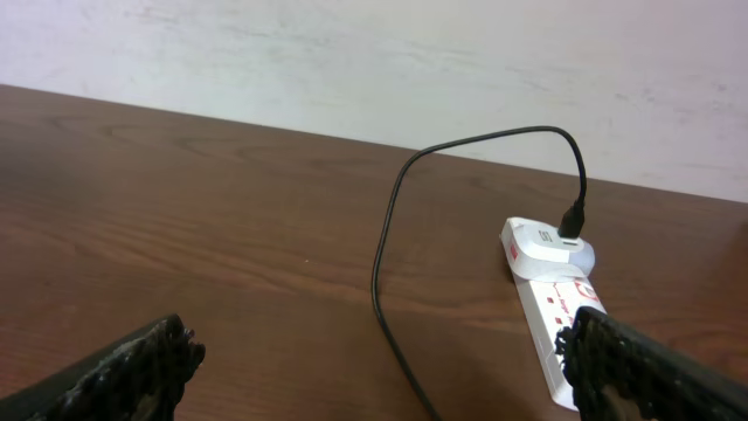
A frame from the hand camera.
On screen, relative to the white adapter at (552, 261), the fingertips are lower.
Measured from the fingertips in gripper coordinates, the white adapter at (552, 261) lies 15.7 centimeters right, 10.7 centimeters down and 21.0 centimeters forward.
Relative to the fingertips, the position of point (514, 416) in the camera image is lower.
